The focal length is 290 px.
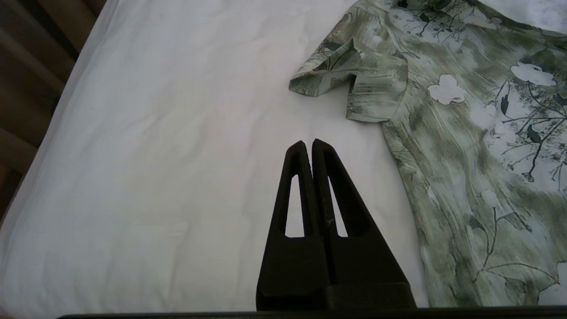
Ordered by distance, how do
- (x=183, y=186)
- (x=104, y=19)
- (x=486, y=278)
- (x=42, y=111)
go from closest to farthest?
(x=486, y=278), (x=183, y=186), (x=104, y=19), (x=42, y=111)

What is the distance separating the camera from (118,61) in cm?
38.9

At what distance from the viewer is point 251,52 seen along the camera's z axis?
375mm

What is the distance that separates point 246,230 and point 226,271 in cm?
3.9

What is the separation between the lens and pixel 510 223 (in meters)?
0.239

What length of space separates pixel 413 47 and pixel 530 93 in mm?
139

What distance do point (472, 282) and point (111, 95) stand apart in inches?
17.13

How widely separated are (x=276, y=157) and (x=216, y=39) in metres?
0.205

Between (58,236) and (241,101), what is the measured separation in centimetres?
23.1

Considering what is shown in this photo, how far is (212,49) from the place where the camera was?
0.383 meters

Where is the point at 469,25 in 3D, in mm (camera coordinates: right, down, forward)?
(251, -184, 383)

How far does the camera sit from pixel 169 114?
33.9 cm

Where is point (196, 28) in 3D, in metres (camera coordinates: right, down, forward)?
(-0.122, -0.189, 0.404)

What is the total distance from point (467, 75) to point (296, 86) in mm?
202

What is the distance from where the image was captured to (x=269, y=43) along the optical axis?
1.244ft

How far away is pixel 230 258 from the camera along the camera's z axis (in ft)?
0.839

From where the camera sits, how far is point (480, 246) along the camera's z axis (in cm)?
23.4

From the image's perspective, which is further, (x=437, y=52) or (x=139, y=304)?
(x=437, y=52)

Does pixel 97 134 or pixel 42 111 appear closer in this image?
pixel 97 134

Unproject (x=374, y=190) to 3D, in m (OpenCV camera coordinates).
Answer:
(0.085, 0.026, 0.268)

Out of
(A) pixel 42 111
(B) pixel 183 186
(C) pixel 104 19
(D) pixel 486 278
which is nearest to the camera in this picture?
(D) pixel 486 278

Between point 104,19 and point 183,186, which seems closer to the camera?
point 183,186

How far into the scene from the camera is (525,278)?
0.740ft
